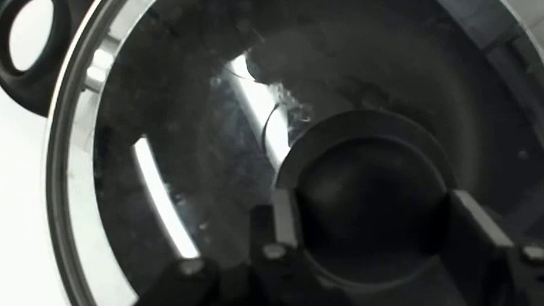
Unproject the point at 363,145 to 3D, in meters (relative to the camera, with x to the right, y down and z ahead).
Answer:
(0.028, -0.002, 0.164)

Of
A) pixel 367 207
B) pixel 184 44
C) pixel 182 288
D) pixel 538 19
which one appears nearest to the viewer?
pixel 182 288

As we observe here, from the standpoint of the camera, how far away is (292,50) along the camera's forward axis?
0.221m

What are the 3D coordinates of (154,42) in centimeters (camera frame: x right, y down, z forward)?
(-4.8, -4.6, 22.3)

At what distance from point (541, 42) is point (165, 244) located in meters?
0.277

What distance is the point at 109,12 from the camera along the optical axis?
0.223 meters

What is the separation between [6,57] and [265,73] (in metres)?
0.170

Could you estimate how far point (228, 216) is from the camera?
224mm

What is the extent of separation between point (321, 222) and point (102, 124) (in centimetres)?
11.2

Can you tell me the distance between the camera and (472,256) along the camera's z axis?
0.144m

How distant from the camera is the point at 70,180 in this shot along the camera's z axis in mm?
229

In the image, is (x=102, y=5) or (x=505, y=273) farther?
(x=102, y=5)

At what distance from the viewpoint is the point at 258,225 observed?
0.471ft

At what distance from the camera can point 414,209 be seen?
0.159 meters

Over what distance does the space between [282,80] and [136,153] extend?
6.8 centimetres

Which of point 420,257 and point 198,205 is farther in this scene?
point 198,205

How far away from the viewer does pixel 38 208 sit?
0.434 meters

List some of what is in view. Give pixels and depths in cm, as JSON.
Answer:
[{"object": "lid", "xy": [217, 111], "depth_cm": 22.3}]
